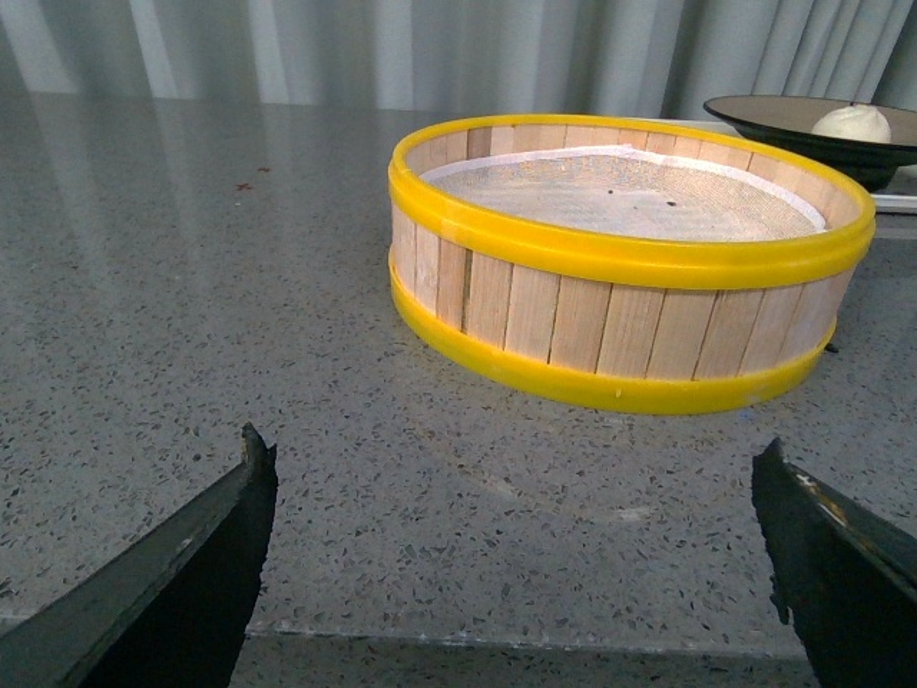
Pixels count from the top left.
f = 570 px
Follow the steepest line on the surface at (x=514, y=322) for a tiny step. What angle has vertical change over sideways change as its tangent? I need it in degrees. 89°
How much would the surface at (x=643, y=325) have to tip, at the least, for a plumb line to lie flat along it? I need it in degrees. 1°
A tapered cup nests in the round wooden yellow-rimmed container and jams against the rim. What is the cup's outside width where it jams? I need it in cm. 21.4 cm
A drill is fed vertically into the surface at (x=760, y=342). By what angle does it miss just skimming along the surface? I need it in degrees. 1°
